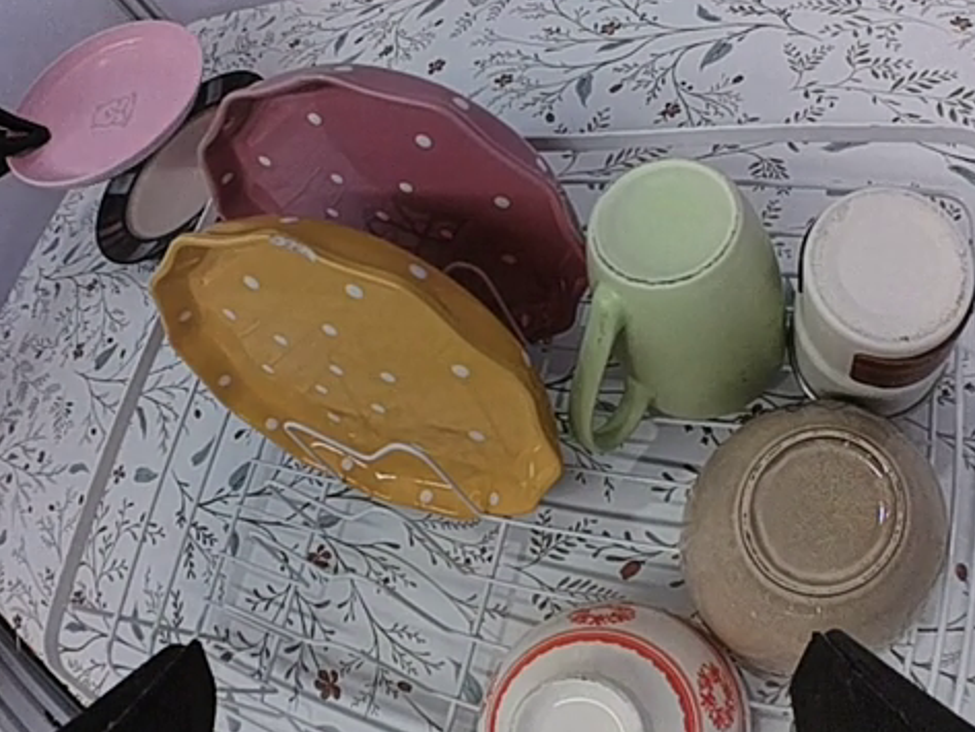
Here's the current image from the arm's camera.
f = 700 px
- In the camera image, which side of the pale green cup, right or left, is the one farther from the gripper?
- Right
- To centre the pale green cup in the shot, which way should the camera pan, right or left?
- Right
